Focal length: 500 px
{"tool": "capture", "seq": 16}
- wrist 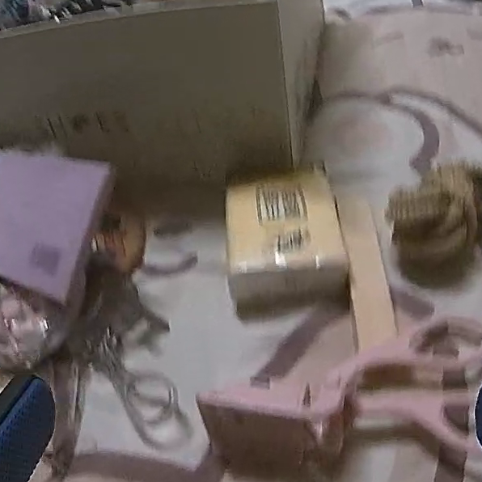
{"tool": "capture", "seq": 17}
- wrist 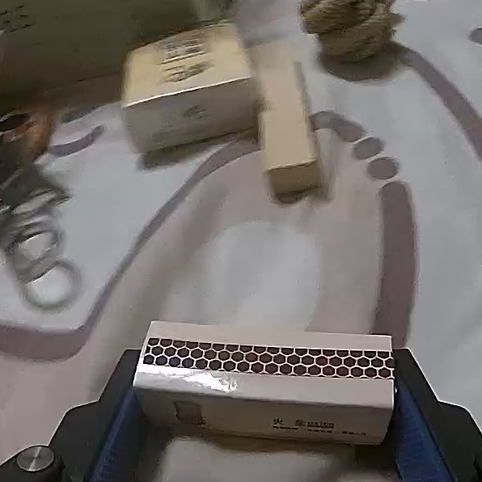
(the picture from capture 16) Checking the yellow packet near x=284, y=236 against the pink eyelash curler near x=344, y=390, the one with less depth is the pink eyelash curler.
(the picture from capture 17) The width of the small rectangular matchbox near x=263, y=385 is 1.0 in.
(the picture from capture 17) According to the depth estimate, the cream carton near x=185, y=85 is 7.3 in from the camera.
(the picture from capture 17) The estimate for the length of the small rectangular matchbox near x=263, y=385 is 2.2 in.
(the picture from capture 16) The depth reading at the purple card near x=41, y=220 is 8.8 in.
